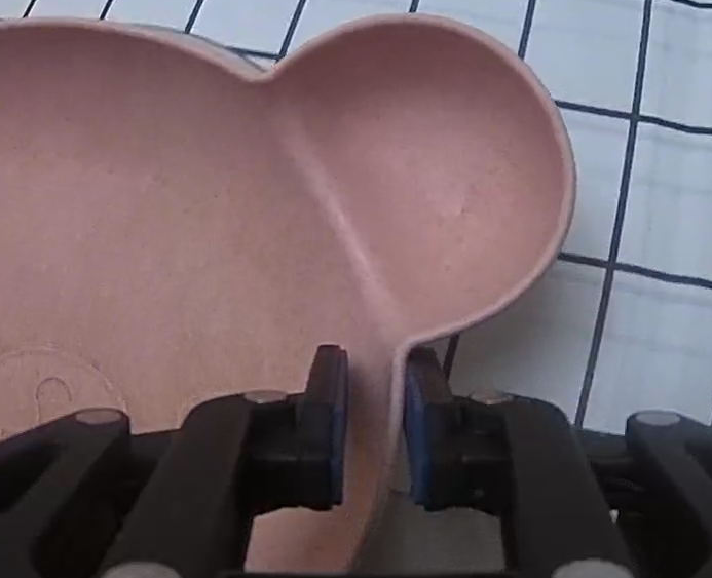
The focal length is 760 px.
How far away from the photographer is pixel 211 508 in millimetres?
71

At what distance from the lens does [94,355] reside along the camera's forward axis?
7.04 inches

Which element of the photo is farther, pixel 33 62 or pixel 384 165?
pixel 33 62

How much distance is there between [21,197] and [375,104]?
0.097m

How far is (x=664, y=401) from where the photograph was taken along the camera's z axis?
0.644 feet

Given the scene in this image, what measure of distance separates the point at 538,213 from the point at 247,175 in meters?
0.064

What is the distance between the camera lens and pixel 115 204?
0.178 metres

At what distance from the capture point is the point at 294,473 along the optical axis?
9.4 centimetres

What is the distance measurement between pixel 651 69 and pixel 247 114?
0.434 ft

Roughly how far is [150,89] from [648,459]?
0.451ft

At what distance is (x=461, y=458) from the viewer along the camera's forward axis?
0.320 feet

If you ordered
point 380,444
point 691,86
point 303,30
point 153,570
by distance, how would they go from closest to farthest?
point 153,570 < point 380,444 < point 691,86 < point 303,30

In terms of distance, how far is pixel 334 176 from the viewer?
160 millimetres

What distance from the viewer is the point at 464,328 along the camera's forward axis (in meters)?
0.143

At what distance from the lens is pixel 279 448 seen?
9.6 centimetres

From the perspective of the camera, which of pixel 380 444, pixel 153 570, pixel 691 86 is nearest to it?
pixel 153 570

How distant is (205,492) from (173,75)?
0.119 meters

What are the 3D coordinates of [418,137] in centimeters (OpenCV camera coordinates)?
(1.3, -3.1, 15.5)

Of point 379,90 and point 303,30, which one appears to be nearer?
point 379,90

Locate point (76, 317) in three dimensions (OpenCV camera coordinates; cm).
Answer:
(-6.9, 0.8, 18.1)

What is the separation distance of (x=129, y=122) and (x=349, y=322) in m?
0.073

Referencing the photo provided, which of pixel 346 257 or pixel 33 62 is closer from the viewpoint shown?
pixel 346 257

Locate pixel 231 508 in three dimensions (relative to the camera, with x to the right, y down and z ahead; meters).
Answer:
(-0.012, 0.022, 0.074)
